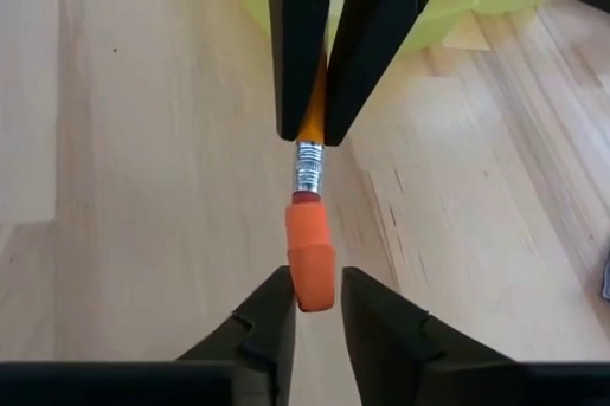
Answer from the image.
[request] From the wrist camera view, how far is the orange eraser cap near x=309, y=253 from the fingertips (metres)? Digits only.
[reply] 0.022
